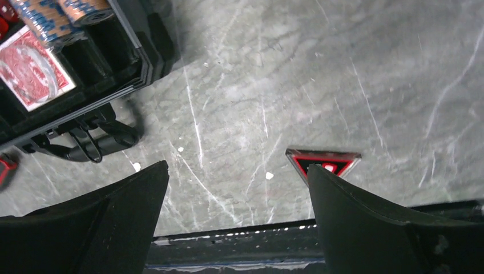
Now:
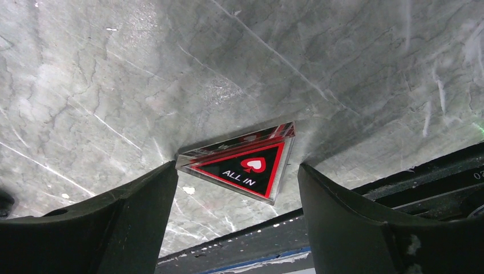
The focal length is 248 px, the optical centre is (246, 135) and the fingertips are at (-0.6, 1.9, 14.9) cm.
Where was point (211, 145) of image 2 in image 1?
[309, 150]
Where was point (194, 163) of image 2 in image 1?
[296, 156]
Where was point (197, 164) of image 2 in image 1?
[297, 156]
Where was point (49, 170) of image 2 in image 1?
[195, 128]
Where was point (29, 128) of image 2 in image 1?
[218, 100]
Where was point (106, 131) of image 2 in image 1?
[260, 119]
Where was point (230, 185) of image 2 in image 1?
[304, 179]
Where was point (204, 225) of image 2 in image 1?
[251, 209]
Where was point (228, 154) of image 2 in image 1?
[318, 157]
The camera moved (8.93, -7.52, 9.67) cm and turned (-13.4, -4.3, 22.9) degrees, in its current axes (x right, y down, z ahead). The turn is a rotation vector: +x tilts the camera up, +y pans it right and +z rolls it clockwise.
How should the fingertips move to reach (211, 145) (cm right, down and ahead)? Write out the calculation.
Match in image 1: (309, 150)
Lens distortion: small
Without the rotation = (309, 150) rotated by (13.4, 4.3, -22.9) degrees = (320, 62)
Disparity in x = 320 - 211 = 109 px
Pixels from centre = 320 - 246 = 74 px
Depth = (focal length × move right - pixels from centre × move ahead) / disparity = (248 × 8.93 - 74 × 9.67) / 109 = (2214.64 - 715.58) / 109 = 1499.06 / 109 = 13.8 cm
Right of the camera = (x - centre x) × depth / focal length = (211 - 246) × 13.8 / 248 = -1.9 cm
Down from the camera = (y - centre y) × depth / focal length = (145 - 135) × 13.8 / 248 = 0.6 cm
Offset = (right, down, depth) - fingertips = (-1.9, 0.6, 13.8) - (-0.6, 1.9, 14.9) = (-1.3, -1.3, -1.1) cm
Between the fingers? no
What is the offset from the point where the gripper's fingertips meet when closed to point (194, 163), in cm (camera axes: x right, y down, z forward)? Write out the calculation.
Match in image 1: (296, 156)
Lens distortion: small
Without the rotation = (296, 156) rotated by (13.4, 4.3, -22.9) degrees = (309, 73)
Disparity in x = 309 - 194 = 115 px
Pixels from centre = 309 - 246 = 63 px
Depth = (focal length × move right - pixels from centre × move ahead) / disparity = (248 × 8.93 - 63 × 9.67) / 115 = (2214.64 - 609.21) / 115 = 1605.43 / 115 = 14.0 cm
Right of the camera = (x - centre x) × depth / focal length = (194 - 246) × 14.0 / 248 = -2.9 cm
Down from the camera = (y - centre y) × depth / focal length = (163 - 135) × 14.0 / 248 = 1.6 cm
Offset = (right, down, depth) - fingertips = (-2.9, 1.6, 14.0) - (-0.6, 1.9, 14.9) = (-2.3, -0.3, -0.9) cm
Between the fingers? maybe
